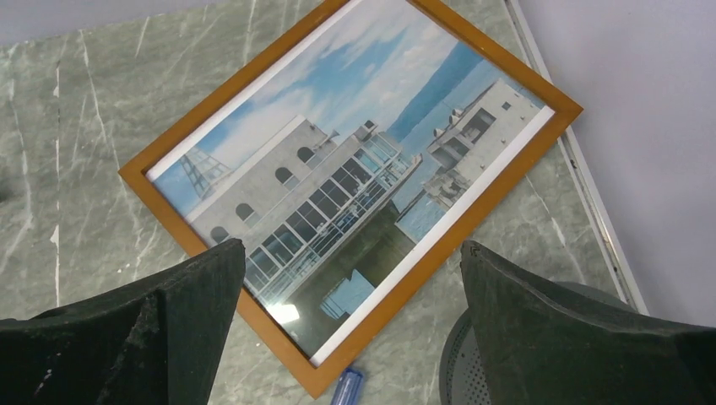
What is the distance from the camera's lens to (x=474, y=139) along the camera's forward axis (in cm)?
44.1

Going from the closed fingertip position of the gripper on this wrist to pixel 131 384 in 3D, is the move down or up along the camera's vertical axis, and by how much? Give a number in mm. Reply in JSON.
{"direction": "down", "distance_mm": 21}

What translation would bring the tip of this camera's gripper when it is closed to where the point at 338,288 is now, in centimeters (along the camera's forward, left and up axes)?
(23.9, 2.2, -7.5)

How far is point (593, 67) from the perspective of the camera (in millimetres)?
426

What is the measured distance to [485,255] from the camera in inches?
4.74

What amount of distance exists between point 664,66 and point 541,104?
124 mm

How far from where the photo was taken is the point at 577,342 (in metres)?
0.066

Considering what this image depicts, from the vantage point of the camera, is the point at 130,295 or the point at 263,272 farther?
the point at 263,272

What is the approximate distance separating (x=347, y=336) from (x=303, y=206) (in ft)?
0.484

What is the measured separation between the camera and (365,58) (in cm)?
47.1

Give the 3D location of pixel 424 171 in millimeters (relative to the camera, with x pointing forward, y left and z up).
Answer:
(430, -70, 34)

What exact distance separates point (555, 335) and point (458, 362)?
0.329 m

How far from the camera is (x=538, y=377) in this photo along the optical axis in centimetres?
8.1

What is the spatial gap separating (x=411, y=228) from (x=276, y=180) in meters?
0.163

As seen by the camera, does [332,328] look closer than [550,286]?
No

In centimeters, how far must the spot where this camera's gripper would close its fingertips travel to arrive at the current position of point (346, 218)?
26.3

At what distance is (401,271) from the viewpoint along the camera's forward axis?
39.2 cm

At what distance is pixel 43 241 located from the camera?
0.417 m

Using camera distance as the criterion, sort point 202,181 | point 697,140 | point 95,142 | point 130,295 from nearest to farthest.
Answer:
point 130,295
point 697,140
point 202,181
point 95,142

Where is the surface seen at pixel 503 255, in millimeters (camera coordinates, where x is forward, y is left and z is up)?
(404, -154, -60)

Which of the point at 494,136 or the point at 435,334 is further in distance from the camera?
the point at 494,136

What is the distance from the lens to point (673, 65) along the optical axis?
329 millimetres

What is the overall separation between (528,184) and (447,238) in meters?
0.120

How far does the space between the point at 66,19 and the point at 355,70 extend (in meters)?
0.394

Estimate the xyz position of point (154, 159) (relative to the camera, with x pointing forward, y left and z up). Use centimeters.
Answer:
(42.2, 24.3, 4.7)

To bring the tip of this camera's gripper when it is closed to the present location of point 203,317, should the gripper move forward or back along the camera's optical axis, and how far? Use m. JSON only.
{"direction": "back", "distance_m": 0.038}

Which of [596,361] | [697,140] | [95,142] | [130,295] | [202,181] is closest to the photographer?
[596,361]
